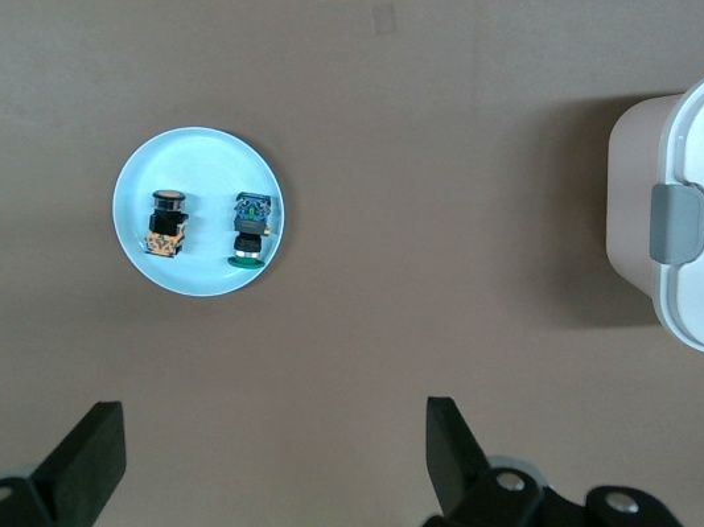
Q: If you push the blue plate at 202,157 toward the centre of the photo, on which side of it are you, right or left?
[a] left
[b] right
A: a
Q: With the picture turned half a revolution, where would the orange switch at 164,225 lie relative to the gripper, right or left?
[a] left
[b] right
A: b
